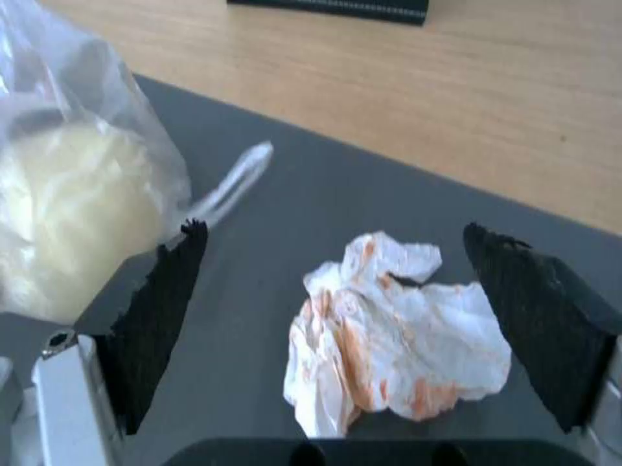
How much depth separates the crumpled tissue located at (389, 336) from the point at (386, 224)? around 5.1 cm
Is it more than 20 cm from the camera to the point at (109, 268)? no
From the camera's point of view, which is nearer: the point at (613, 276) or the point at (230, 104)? the point at (613, 276)
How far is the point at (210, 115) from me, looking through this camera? around 21.2 cm
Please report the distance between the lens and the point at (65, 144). around 12.2 cm
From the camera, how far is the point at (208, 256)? around 16.0 cm
